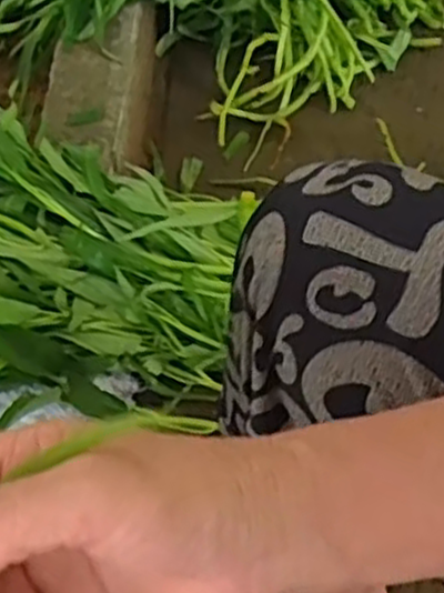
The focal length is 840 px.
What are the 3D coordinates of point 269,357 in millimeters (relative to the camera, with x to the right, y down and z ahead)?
(21, 27, 382)

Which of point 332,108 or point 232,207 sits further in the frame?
point 332,108

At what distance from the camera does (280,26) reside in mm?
1037

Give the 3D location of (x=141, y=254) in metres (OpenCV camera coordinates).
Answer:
(-0.072, -0.038, 0.754)

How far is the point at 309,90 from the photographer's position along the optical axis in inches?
41.58

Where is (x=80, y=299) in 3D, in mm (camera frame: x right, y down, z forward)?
(-120, 2, 717)

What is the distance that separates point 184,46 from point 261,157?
0.23m

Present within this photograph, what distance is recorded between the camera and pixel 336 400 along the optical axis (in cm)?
36.5

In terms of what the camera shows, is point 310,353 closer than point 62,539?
No

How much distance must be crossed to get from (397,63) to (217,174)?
0.32 metres

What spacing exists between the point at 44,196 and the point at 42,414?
18.3 cm

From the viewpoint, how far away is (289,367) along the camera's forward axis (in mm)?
379

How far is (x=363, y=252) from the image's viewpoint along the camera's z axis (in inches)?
13.98

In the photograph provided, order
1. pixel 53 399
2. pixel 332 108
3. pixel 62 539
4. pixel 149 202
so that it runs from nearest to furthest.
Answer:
pixel 62 539
pixel 53 399
pixel 149 202
pixel 332 108

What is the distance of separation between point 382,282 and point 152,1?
810 millimetres

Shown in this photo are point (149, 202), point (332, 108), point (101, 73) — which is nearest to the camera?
point (149, 202)

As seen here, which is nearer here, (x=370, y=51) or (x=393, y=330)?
(x=393, y=330)

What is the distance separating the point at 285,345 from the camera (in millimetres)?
376

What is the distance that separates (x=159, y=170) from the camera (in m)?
1.04

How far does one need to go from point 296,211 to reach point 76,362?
0.38 meters

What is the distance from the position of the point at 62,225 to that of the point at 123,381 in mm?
153

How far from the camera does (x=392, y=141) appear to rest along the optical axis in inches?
40.00

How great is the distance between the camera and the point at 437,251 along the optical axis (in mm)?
352
